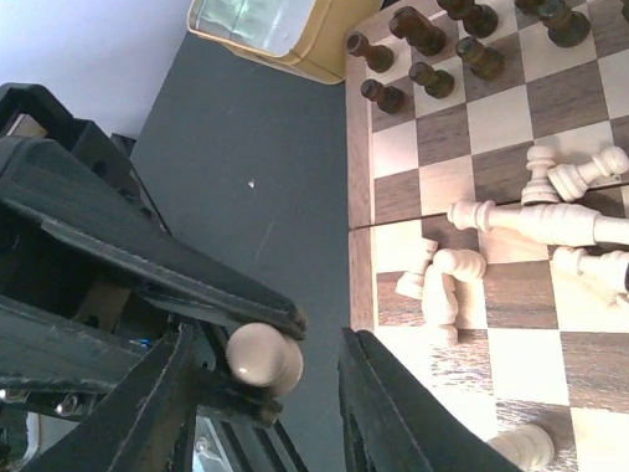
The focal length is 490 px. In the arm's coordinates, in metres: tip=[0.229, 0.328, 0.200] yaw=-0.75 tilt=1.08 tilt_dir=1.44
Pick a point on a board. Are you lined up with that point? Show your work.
Board: at (545, 355)
Going straight down, the gripper lands at: (268, 355)
Offset right in the image: about -0.008 m, after correcting for the viewing angle (in raw pixels, the point is right of the landing spot)
Offset up in the image: about 0.000 m
Image right, in the arm's axes = (cos(yaw), sin(yaw)) = (cos(-0.75), sin(-0.75)) = (0.732, -0.682)
Image up, in the arm's axes = (-sin(yaw), cos(yaw)) = (0.682, 0.732)
Move = offset right * image right + offset up * image up = -0.008 * (0.732, -0.682) + 0.000 * (0.682, 0.732) = (-0.006, 0.005) m
Target = tip + move = (0.229, 0.328) + (-0.006, 0.005) = (0.223, 0.333) m
Length of the move = sqrt((-0.006)^2 + 0.005^2) = 0.008 m
Lined up (within 0.02 m)? 0.008 < 0.02, so yes
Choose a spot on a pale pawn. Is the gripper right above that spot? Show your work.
Pale pawn: at (572, 179)
Going straight down, the gripper lands at: (268, 355)
Offset right in the image: about 0.021 m
Offset up in the image: about 0.070 m
Image right, in the arm's axes = (cos(yaw), sin(yaw)) = (cos(-0.75), sin(-0.75)) = (0.732, -0.682)
Image up, in the arm's axes = (-sin(yaw), cos(yaw)) = (0.682, 0.732)
Move = offset right * image right + offset up * image up = 0.021 * (0.732, -0.682) + 0.070 * (0.682, 0.732) = (0.063, 0.037) m
Target = tip + move = (0.229, 0.328) + (0.063, 0.037) = (0.292, 0.365) m
Length of the move = sqrt(0.063^2 + 0.037^2) = 0.073 m
Lined up (within 0.02 m)? 0.073 >= 0.02, so no
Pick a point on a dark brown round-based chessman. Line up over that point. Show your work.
Dark brown round-based chessman: at (484, 60)
Going straight down, the gripper lands at: (268, 355)
Offset right in the image: about -0.005 m, after correcting for the viewing angle (in raw pixels, the point is right of the landing spot)
Offset up in the image: about 0.140 m
Image right, in the arm's axes = (cos(yaw), sin(yaw)) = (cos(-0.75), sin(-0.75)) = (0.732, -0.682)
Image up, in the arm's axes = (-sin(yaw), cos(yaw)) = (0.682, 0.732)
Move = offset right * image right + offset up * image up = -0.005 * (0.732, -0.682) + 0.140 * (0.682, 0.732) = (0.092, 0.106) m
Target = tip + move = (0.229, 0.328) + (0.092, 0.106) = (0.321, 0.434) m
Length of the move = sqrt(0.092^2 + 0.106^2) = 0.140 m
Lined up already (within 0.02 m)? 0.140 >= 0.02, so no
